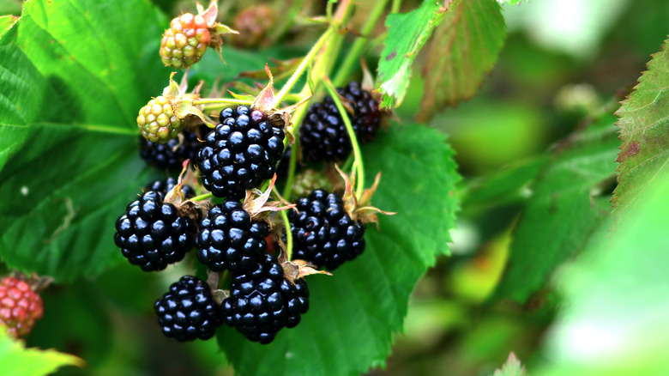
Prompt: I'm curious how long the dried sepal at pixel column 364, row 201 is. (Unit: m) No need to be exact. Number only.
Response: 0.02

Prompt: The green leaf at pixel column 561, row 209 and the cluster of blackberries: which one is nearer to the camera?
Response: cluster of blackberries

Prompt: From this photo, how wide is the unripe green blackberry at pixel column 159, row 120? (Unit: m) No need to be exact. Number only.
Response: 0.01

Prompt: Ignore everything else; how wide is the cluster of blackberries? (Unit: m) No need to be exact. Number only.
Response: 0.05

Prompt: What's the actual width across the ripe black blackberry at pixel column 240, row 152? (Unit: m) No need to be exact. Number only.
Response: 0.02

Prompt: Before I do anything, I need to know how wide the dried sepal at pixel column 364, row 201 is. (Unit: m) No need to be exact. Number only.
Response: 0.01

